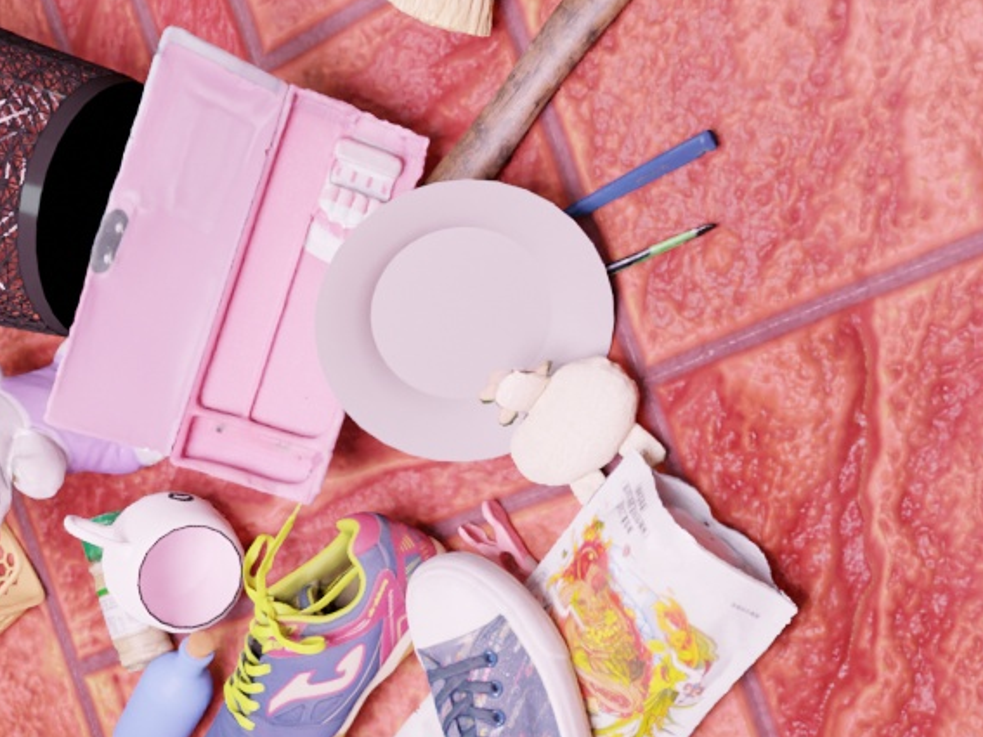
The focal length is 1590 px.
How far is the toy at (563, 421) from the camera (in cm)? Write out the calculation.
Endpoints: (518, 370), (585, 503)
Physical size ≈ 8.7 cm
Size in the image = √((585 − 518)² + (503 − 370)²) = 149 px
Distance from the camera = focal length × physical size / size in the image = 1590 × 8.7 / 149 = 92.8 cm
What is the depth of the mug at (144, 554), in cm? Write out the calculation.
Endpoints: (65, 528), (233, 528)
Physical size ≈ 11.0 cm
Size in the image = 233 − 65 = 168 px
Distance from the camera = focal length × physical size / size in the image = 1590 × 11.0 / 168 = 104.1 cm
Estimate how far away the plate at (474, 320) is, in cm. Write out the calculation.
Endpoints: (315, 320), (615, 320)
Physical size ≈ 17.4 cm
Size in the image = 615 − 315 = 300 px
Distance from the camera = focal length × physical size / size in the image = 1590 × 17.4 / 300 = 92.2 cm
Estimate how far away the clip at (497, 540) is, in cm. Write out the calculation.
Endpoints: (469, 521), (524, 581)
Physical size ≈ 5.0 cm
Size in the image = √((524 − 469)² + (581 − 521)²) = 81 px
Distance from the camera = focal length × physical size / size in the image = 1590 × 5.0 / 81 = 98.1 cm
